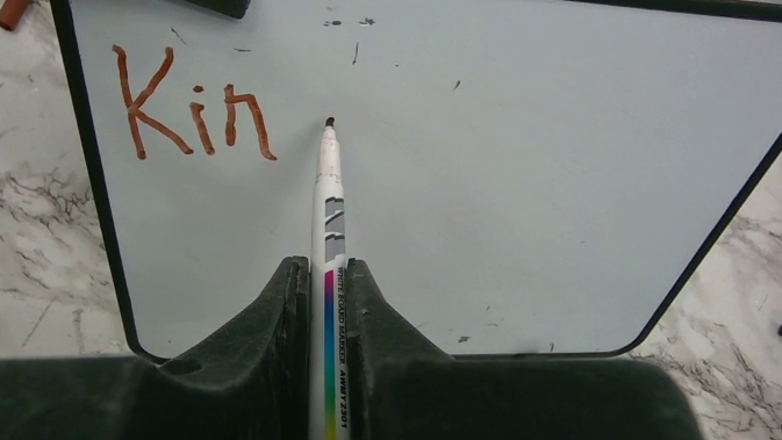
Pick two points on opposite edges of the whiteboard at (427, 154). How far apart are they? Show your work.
Physical size ≈ 29.6 cm
Opposite edges: (86, 157), (778, 151)
Size in pixels = √((778 − 86)² + (157 − 151)²) = 692 px
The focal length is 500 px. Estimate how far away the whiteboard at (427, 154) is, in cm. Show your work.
Distance = focal length × physical size ÷ size in pixels = 500 × 29.6 ÷ 692 = 21.4 cm
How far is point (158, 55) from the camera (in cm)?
17.3
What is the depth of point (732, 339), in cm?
36.6
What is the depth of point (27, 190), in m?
0.308
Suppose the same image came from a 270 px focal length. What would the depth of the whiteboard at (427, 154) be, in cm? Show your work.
Distance = focal length × physical size ÷ size in pixels = 270 × 29.6 ÷ 692 = 11.5 cm
